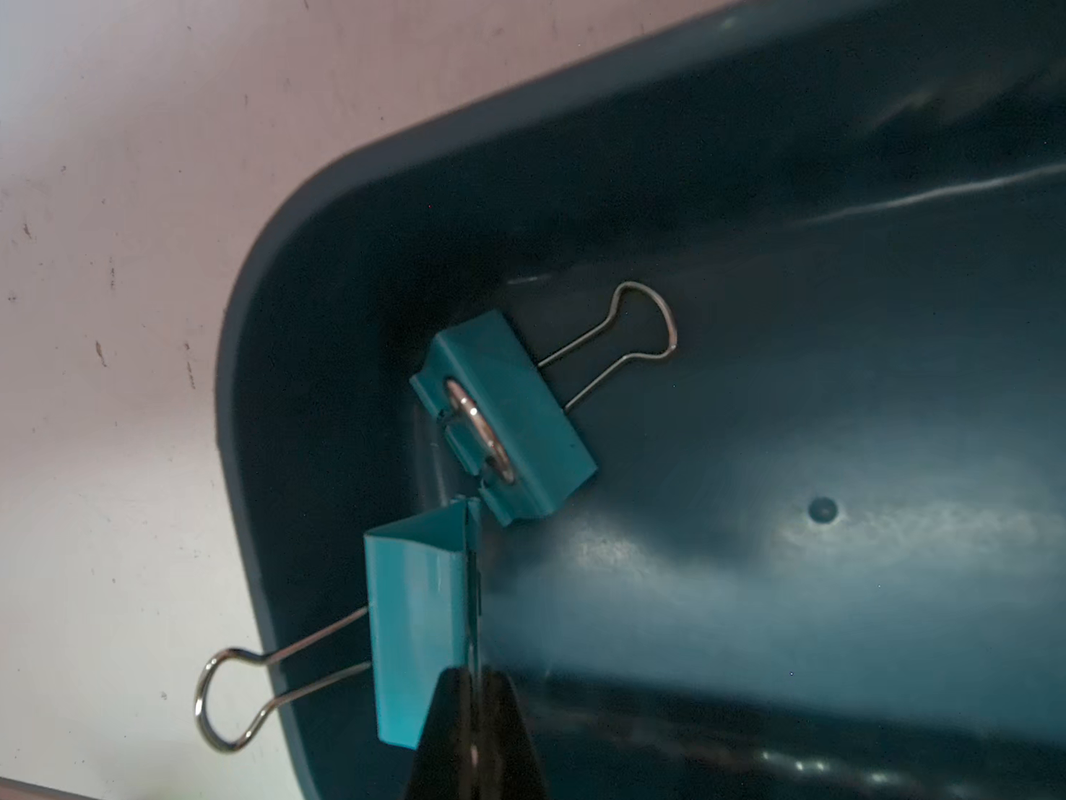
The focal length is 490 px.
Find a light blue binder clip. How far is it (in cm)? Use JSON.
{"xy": [516, 444], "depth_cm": 12.5}
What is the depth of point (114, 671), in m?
0.268
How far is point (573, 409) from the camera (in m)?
0.136
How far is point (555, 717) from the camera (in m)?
0.153
